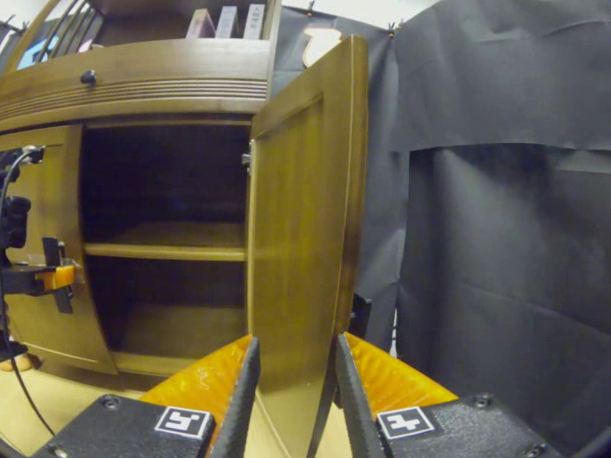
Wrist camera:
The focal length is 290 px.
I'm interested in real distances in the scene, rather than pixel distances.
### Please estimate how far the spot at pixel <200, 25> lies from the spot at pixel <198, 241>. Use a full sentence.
distance from the spot at pixel <200, 25> to the spot at pixel <198, 241> is roughly 63.8cm

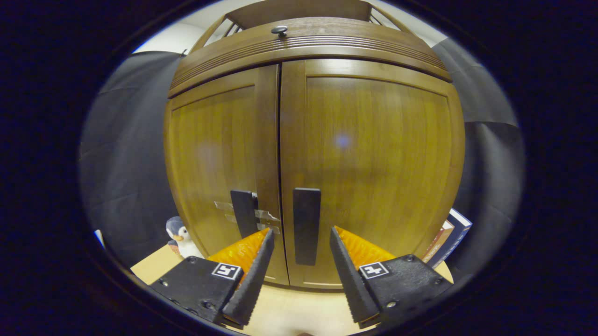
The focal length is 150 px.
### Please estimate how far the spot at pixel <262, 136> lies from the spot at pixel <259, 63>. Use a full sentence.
distance from the spot at pixel <262, 136> to the spot at pixel <259, 63> is roughly 12.8cm

